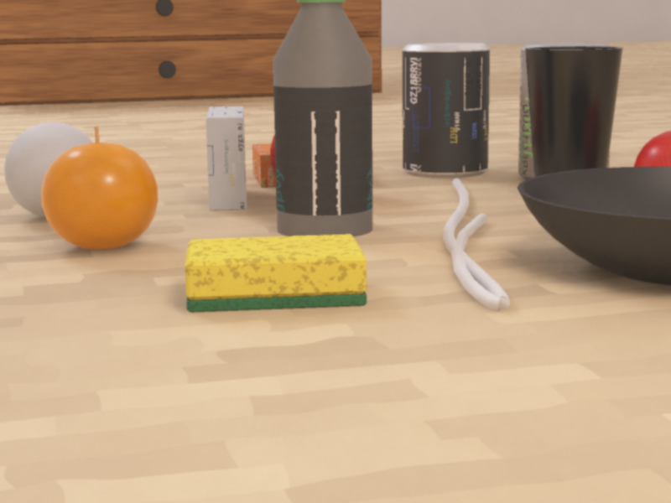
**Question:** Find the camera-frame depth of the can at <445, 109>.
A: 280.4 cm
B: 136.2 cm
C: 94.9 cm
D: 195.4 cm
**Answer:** C

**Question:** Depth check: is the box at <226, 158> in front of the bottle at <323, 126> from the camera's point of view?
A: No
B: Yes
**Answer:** A

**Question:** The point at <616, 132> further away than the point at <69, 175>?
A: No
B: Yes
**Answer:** B

